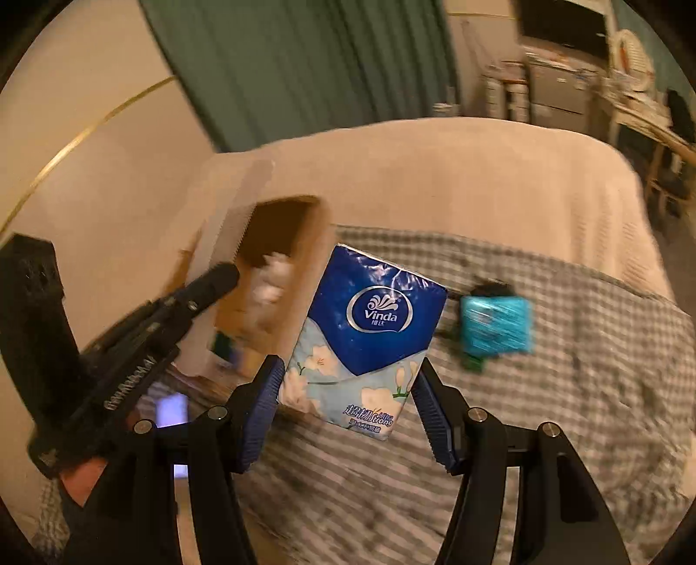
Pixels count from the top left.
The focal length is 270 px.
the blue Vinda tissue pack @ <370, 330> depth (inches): 4.0
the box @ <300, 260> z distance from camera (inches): 11.4
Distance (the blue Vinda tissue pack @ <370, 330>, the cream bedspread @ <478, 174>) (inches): 17.8
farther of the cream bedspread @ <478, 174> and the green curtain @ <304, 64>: green curtain
